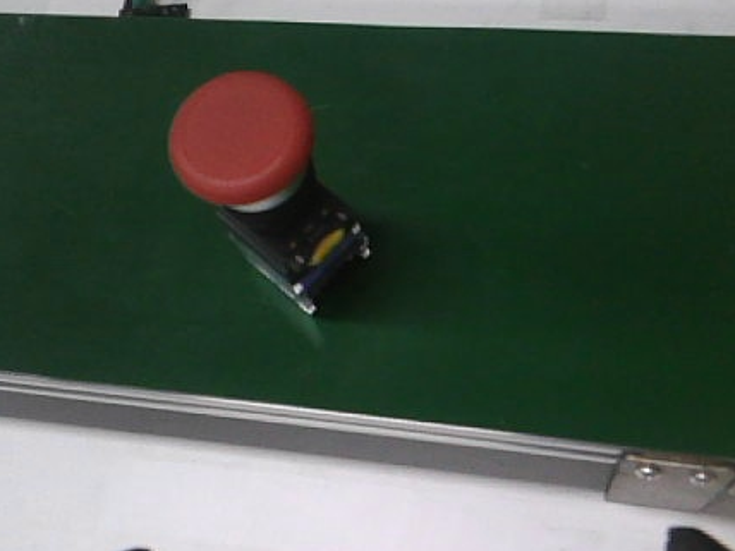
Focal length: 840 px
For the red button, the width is 3.7 cm.
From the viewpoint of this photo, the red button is 21.3 cm away.
